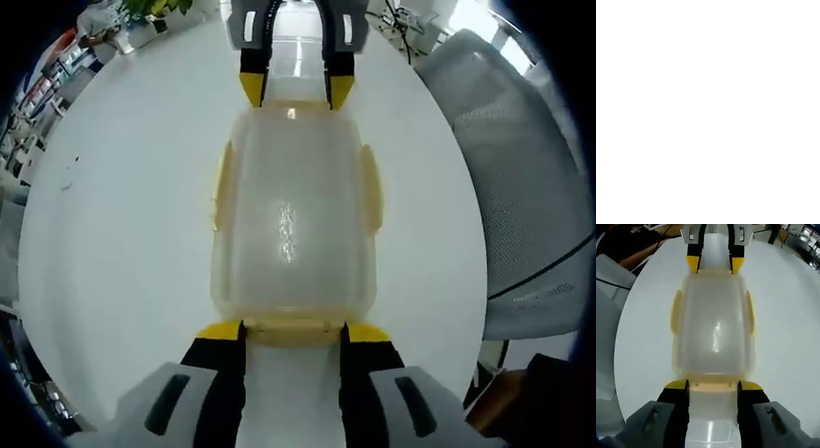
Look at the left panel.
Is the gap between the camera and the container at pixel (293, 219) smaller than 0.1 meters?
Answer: no
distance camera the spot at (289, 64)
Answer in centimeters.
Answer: 19.3
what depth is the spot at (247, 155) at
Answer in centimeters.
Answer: 15.3
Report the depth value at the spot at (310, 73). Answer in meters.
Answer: 0.186
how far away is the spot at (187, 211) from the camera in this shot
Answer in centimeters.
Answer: 14.3
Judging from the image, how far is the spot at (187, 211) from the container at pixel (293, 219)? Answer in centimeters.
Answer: 8.6
